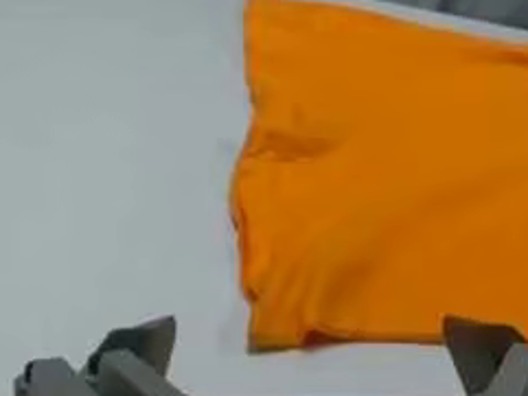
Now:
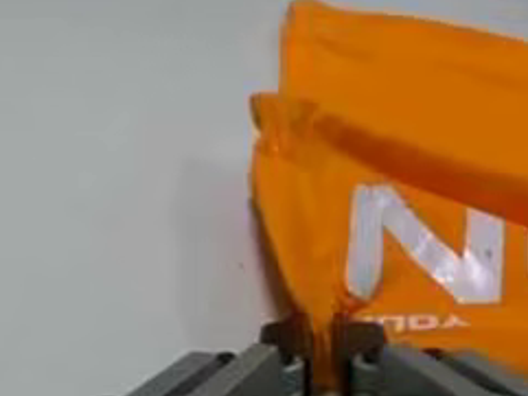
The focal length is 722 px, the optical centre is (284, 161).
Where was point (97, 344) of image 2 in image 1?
[123, 231]
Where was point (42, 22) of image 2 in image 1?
[81, 25]
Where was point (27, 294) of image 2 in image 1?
[77, 199]
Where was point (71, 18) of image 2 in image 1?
[103, 23]
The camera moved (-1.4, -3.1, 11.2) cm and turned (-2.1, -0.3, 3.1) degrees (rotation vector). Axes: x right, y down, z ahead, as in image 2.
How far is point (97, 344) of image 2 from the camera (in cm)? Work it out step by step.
Same point in image 1: (123, 231)
Lens distortion: small
Without the rotation = (123, 231) rotated by (2.1, 0.3, -3.1) degrees = (131, 213)
Parallax in y = 213 - 344 = -131 px
Pixels from centre = 213 - 161 = 52 px
Depth = (focal length * move down - pixels from centre * move ahead) / parallax = (722 * (-3.1) - 52 * 11.2) / (-131) = (-2238.2 - 582.4) / (-131) = -2820.6 / (-131) = 21.5 cm
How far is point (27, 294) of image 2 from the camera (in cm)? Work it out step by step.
Same point in image 1: (77, 199)
Lens distortion: small
Without the rotation = (77, 199) rotated by (2.1, 0.3, -3.1) degrees = (83, 183)
Parallax in y = 183 - 294 = -111 px
Pixels from centre = 183 - 161 = 22 px
Depth = (focal length * move down - pixels from centre * move ahead) / parallax = (722 * (-3.1) - 22 * 11.2) / (-111) = (-2238.2 - 246.4) / (-111) = -2484.6 / (-111) = 22.4 cm
